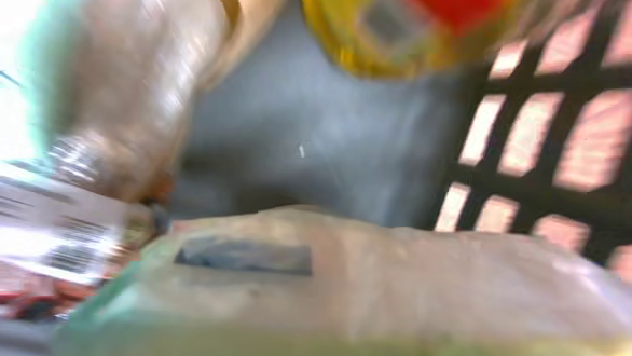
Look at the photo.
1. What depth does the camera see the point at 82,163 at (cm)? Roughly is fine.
~11 cm
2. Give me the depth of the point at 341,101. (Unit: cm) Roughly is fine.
~15 cm
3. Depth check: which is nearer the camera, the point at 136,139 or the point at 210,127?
The point at 136,139
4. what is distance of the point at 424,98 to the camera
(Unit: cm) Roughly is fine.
~15 cm
